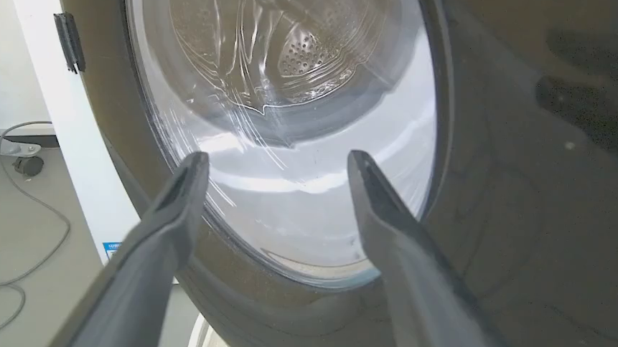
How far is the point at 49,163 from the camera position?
943mm

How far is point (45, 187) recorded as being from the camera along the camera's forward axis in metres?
0.862

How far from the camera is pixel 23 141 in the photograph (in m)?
0.951

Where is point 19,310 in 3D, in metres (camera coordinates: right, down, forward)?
(-0.516, 0.248, 0.597)

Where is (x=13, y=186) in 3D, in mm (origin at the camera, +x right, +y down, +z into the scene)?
(-776, 37, 860)

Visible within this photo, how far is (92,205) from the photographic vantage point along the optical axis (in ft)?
1.648

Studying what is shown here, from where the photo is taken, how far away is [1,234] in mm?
730

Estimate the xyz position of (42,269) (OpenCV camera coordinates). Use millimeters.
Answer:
(-527, 192, 667)

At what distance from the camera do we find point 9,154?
901 mm

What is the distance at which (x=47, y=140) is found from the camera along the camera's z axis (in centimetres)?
96.4

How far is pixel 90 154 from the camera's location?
1.481ft

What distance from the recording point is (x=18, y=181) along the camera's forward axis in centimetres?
87.4
